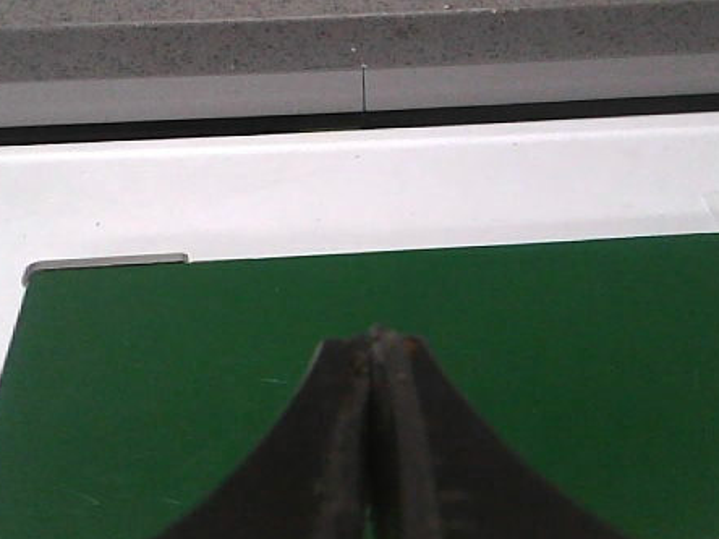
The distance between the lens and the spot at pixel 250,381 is 0.352m.
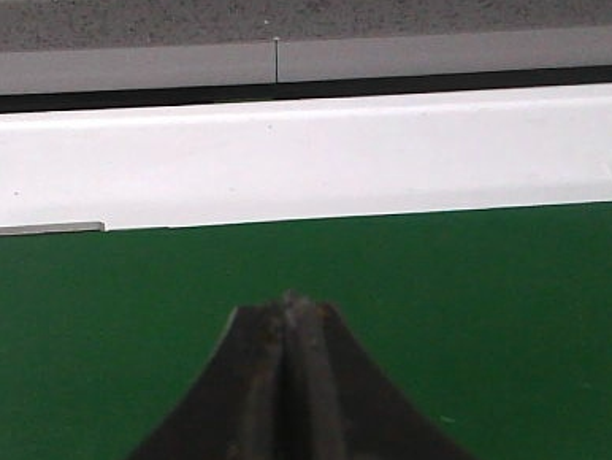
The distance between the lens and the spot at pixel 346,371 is 0.096m.
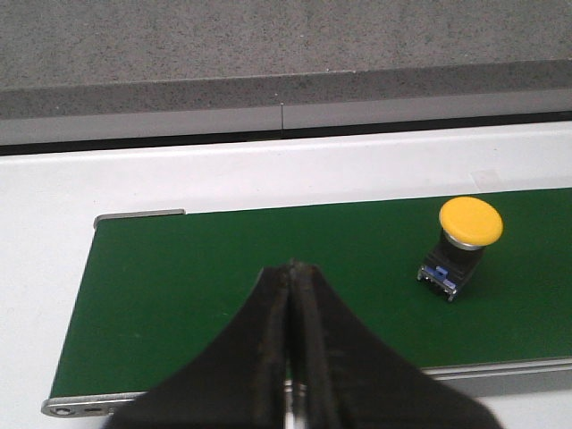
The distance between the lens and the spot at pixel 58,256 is 0.439m.
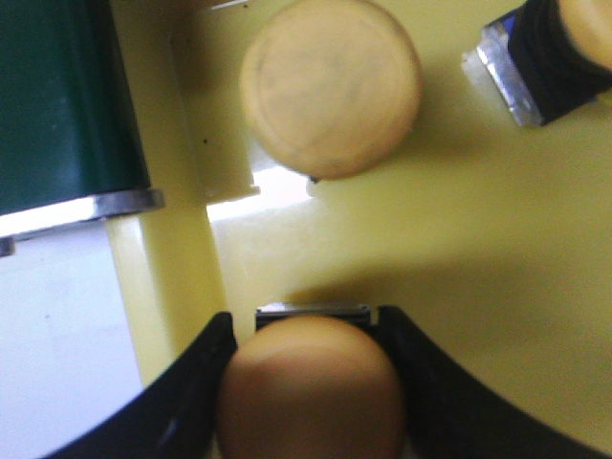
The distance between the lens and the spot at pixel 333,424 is 0.086m.
